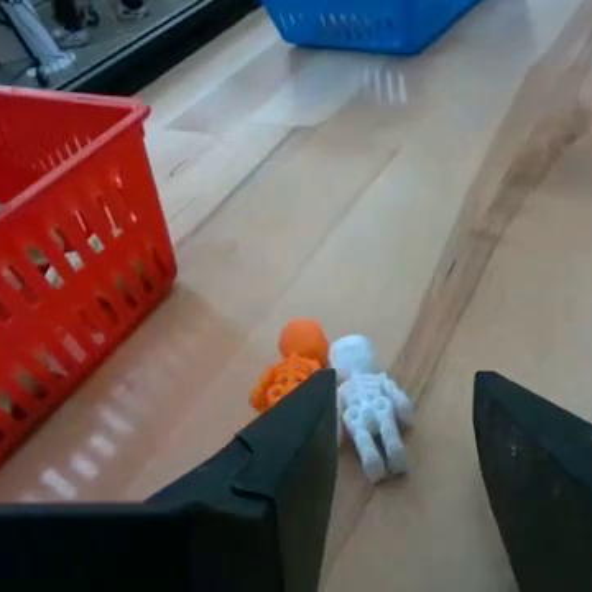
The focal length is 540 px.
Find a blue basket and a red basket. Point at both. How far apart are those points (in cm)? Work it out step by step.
Blue basket: at (365, 25), depth ≈ 25.9 cm
Red basket: at (0, 257), depth ≈ 12.0 cm
Gap across the image ≈ 15.1 cm
Depth gap = 25.9 - 12.0 = 13.9 cm
Straight-line distance = √(gap across the image² + depth gap²) = √(15.1² + 13.9²) = 20.5 cm
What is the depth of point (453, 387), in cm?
12.9
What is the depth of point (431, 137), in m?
0.208
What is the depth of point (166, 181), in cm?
22.7
